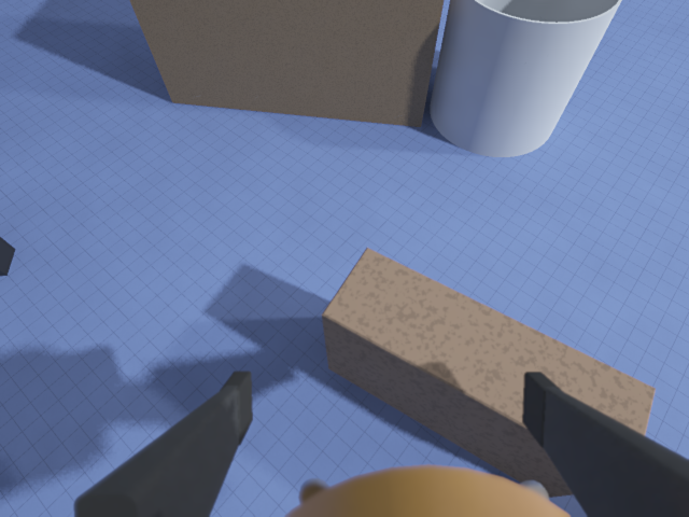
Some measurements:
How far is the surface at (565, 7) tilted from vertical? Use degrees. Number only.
0
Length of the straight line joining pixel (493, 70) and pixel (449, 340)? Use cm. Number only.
20.4
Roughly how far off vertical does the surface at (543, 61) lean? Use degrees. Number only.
0
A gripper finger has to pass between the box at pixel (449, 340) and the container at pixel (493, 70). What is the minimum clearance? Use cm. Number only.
17.2
